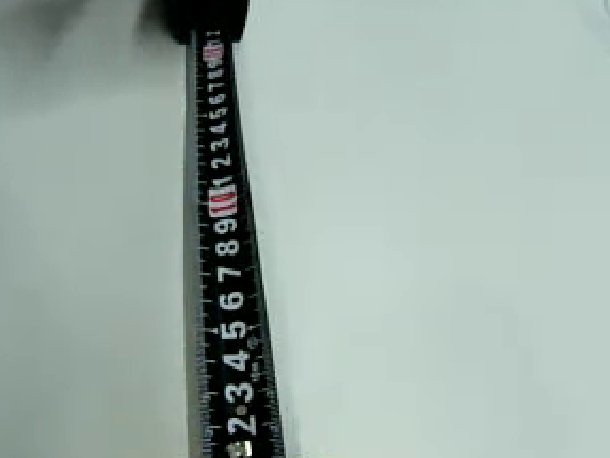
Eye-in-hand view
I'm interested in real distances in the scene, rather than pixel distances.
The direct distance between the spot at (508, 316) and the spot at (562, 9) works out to 14in.
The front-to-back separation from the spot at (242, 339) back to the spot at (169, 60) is 4in.
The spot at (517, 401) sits 6in from the camera.
